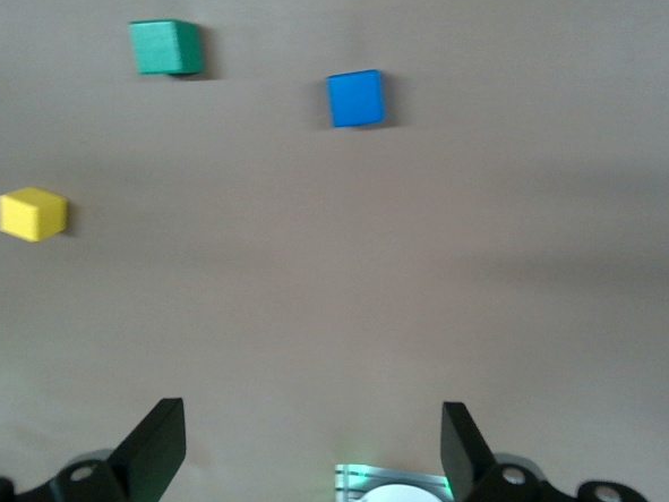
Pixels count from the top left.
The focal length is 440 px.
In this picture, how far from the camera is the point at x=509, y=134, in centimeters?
Depth: 45.7 cm.
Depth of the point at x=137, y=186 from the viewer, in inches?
I'd estimate 22.0 in.
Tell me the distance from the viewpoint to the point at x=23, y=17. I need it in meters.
It's about 0.506 m away.
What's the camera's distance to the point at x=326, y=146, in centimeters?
Maybe 49.7 cm.
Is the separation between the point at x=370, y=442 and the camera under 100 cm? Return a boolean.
true
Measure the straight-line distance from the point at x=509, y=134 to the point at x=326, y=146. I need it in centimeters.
Somewhere around 19.9 cm.
